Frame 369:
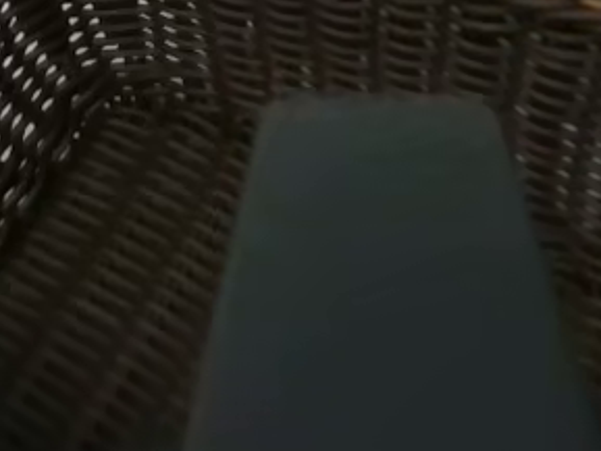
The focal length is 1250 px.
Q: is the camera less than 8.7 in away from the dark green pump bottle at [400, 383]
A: yes
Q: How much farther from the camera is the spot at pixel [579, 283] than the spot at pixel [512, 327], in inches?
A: The spot at pixel [579, 283] is farther by 10.5 in.
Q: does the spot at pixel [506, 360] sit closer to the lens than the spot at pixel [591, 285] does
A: yes
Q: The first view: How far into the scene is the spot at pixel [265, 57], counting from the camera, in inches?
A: The camera is 14.8 in from the spot at pixel [265, 57].
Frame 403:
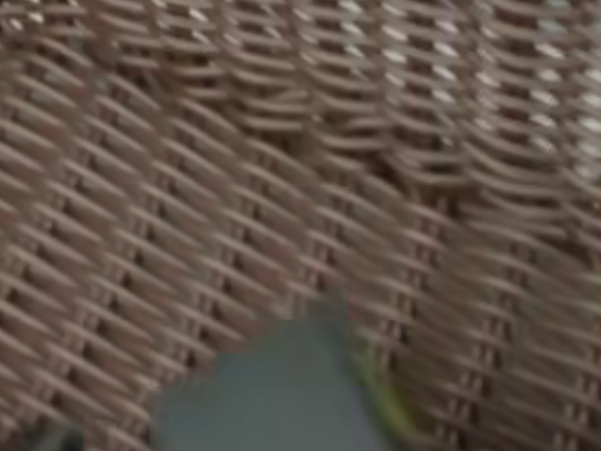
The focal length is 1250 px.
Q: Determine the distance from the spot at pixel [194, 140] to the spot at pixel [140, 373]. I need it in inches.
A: ~2.2 in
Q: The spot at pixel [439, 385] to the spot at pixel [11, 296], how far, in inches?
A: Around 3.9 in, point to point.
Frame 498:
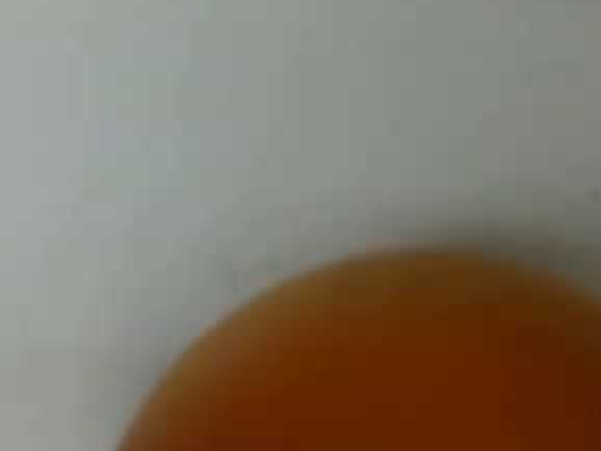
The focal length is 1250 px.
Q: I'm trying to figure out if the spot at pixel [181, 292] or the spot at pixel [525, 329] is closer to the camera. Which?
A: Should be the spot at pixel [525, 329].
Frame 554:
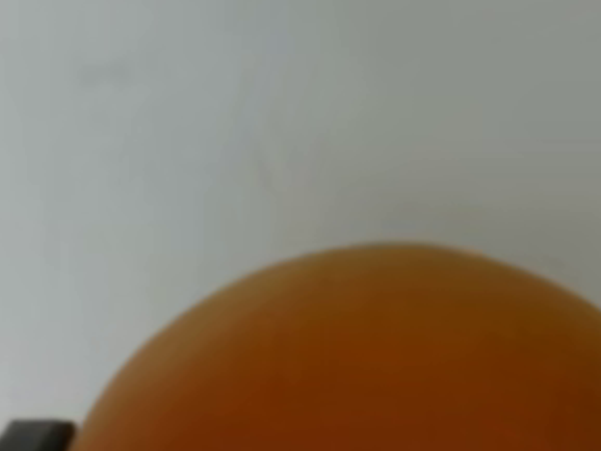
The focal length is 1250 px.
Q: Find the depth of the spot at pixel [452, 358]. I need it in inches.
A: 3.8 in, roughly.
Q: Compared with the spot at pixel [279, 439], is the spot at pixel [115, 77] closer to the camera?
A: no
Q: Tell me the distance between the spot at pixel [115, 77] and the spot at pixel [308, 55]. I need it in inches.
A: 1.1 in
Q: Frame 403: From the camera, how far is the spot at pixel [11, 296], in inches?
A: Roughly 11.2 in from the viewpoint.
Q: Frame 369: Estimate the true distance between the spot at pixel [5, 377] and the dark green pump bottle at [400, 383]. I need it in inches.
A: The distance is about 12.1 in.
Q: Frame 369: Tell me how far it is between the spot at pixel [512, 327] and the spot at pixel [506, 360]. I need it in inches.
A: Close to 0.2 in.
